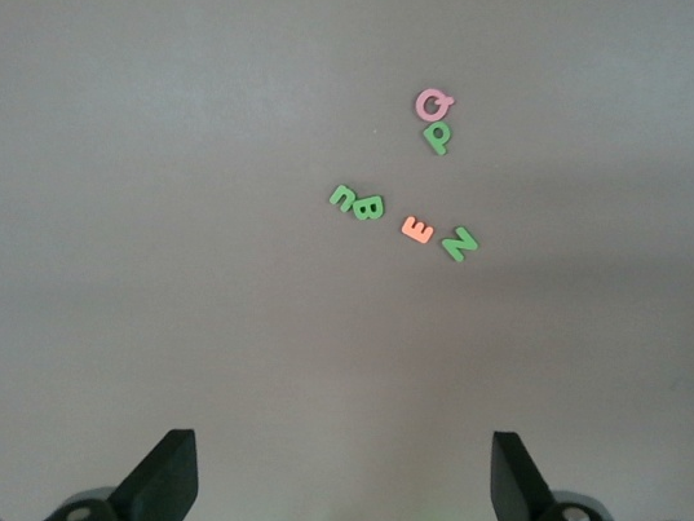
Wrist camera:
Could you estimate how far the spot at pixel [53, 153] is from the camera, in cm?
58.1 cm.
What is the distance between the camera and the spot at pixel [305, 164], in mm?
It's 558 mm away.
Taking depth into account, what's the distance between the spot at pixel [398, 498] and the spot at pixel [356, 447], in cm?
Somewhere around 9.4 cm.
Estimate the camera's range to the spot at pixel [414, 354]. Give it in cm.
Somewhere near 60.1 cm.
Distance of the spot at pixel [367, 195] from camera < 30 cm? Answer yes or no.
No.
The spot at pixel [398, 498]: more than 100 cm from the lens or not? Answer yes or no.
No.
